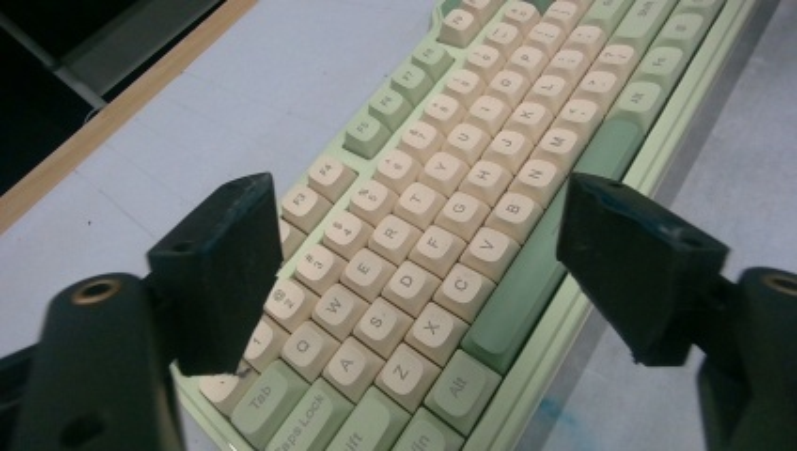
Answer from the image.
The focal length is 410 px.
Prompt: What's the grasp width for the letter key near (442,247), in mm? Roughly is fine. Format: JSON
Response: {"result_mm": 17}

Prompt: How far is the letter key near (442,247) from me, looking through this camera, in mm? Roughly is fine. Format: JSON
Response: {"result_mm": 161}

